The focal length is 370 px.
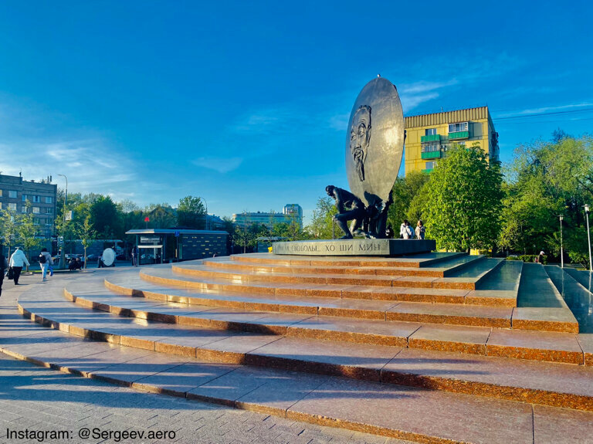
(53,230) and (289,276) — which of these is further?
(53,230)

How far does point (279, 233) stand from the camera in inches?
2427

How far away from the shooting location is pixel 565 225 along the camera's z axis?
3806 cm

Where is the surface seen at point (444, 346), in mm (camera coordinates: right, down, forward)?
(2103, 1768, 5227)

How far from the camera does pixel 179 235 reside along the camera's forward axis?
40438 millimetres

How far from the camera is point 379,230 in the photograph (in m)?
14.2

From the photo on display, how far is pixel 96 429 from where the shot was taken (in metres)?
3.57

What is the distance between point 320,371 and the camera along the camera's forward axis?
4.89 m

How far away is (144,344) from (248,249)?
60.6m

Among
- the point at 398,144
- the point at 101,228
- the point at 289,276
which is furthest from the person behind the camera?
the point at 101,228

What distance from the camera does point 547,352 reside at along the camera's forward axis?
4676mm

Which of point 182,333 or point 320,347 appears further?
point 182,333

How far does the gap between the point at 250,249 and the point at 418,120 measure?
122 ft

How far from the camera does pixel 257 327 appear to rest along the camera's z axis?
21.5ft

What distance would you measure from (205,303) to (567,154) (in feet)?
149

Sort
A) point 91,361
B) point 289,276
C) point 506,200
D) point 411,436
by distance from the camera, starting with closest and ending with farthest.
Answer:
point 411,436 < point 91,361 < point 289,276 < point 506,200

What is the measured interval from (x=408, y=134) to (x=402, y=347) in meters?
64.4

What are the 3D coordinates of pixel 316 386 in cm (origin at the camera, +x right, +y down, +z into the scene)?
(24, 201, 448)

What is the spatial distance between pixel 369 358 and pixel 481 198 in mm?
29405

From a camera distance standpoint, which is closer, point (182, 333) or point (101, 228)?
point (182, 333)

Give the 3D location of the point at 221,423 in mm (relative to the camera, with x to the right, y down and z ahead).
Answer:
(-758, 2028, 3697)

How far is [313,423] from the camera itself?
3.71m

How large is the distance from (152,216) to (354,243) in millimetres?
71140
